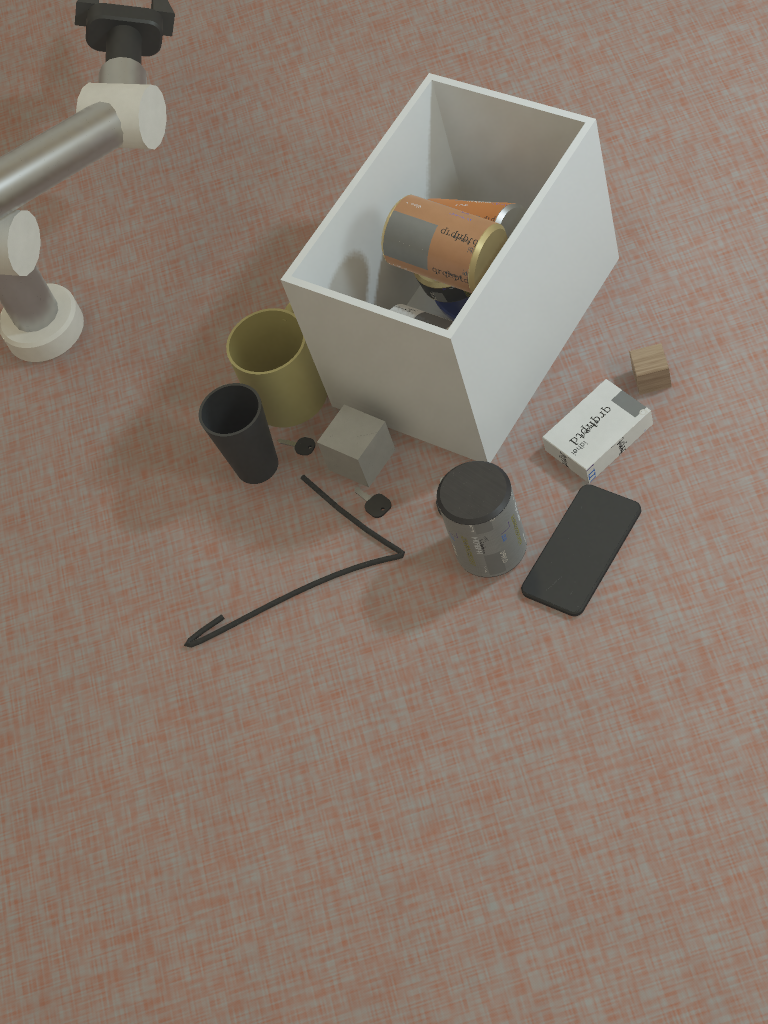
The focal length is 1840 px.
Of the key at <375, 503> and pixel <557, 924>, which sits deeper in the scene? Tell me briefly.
The more distant is the key at <375, 503>.
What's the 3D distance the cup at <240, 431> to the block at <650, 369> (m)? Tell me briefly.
Just about 0.43 m.
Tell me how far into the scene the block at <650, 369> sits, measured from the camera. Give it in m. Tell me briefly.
Approximately 1.91 m.
